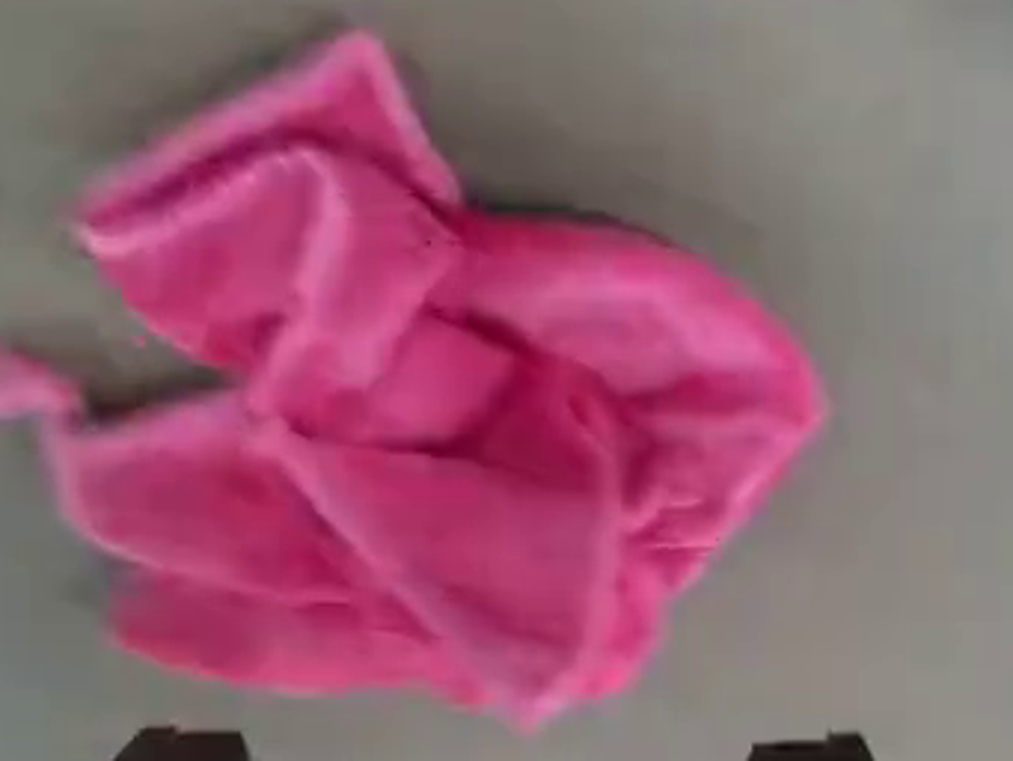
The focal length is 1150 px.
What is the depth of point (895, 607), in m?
0.296
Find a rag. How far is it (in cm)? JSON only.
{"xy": [429, 444], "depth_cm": 22.9}
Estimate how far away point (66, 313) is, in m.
0.233
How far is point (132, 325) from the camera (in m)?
0.236
